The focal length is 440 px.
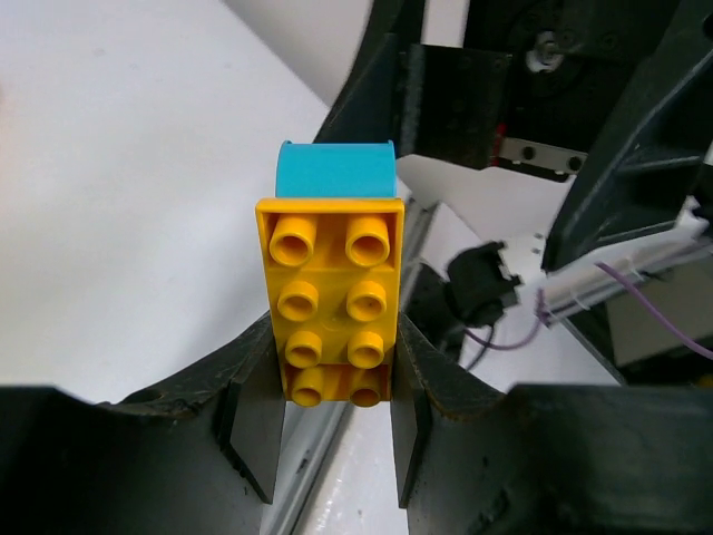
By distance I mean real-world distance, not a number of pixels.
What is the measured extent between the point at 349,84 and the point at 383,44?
2.1 cm

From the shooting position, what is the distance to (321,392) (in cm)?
12.7

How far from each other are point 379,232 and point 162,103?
0.507m

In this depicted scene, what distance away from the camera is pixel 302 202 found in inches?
3.84

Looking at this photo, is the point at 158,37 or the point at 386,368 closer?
the point at 386,368

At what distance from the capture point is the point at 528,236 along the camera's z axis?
0.500 metres

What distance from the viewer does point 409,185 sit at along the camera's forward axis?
814 mm

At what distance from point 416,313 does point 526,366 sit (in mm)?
264

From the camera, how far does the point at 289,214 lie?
9.8 centimetres

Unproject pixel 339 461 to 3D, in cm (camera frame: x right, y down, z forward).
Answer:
(-1.6, 18.0, 41.3)

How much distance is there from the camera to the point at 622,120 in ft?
0.396

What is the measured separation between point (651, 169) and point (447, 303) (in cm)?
42.3

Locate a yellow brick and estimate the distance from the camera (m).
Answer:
[333,302], 0.112 m

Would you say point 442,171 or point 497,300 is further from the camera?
point 442,171

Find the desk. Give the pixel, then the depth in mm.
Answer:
(110,166), 422 mm

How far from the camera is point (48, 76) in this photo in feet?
1.403

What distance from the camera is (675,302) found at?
3146 mm

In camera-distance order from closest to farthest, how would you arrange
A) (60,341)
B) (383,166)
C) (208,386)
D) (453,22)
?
(208,386)
(383,166)
(60,341)
(453,22)

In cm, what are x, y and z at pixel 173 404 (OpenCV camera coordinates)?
(-2.9, 2.1, 6.8)
